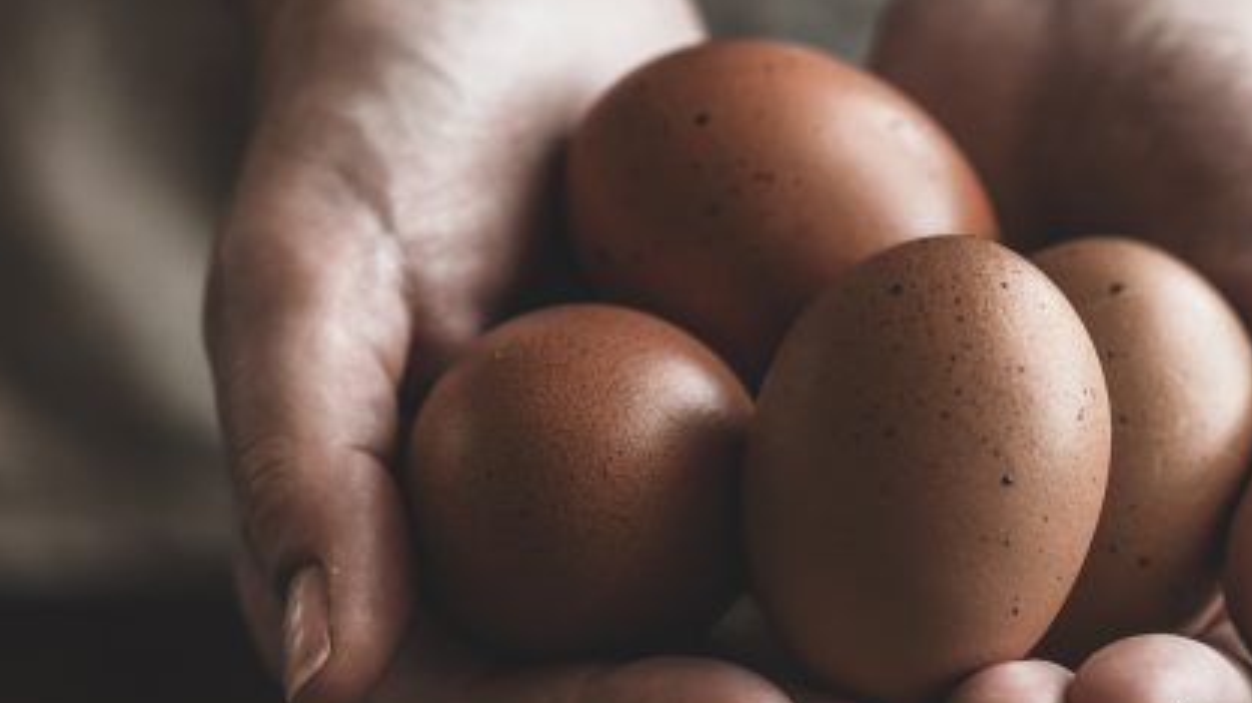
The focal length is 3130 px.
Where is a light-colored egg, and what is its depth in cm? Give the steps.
Position in the image: (1157, 437)
Opposite edges: (1154, 629), (1163, 253)
Size in pixels = √((1163 - 1154)² + (629 - 253)²) = 376 px
Real size ≈ 4.8 cm
Distance = focal length × real size / size in pixels = 3130 × 4.8 / 376 = 40.0 cm
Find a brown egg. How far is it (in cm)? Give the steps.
Position in the image: (926, 473)
Opposite edges: (866, 701), (980, 238)
Size in pixels = √((980 - 866)² + (701 - 238)²) = 477 px
Real size ≈ 5.6 cm
Distance = focal length × real size / size in pixels = 3130 × 5.6 / 477 = 36.7 cm
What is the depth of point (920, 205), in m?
0.420
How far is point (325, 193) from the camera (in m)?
0.430
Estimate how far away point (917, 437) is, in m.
0.368
